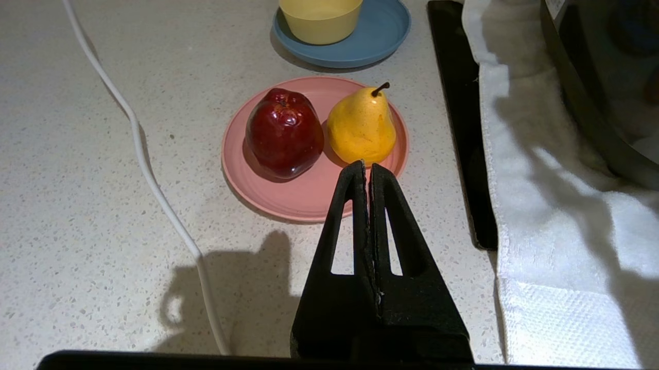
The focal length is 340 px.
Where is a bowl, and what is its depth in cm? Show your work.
Location: (321, 19)
Edge pixels: (287, 22), (357, 22)
Span in pixels = 357 − 287 = 70 px
True span ≈ 9.0 cm
Depth = focal length × true span ÷ span in pixels = 340 × 9.0 ÷ 70 = 43.7 cm
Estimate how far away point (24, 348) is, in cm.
25.0
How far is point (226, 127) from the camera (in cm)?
33.4
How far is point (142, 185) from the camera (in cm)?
32.6
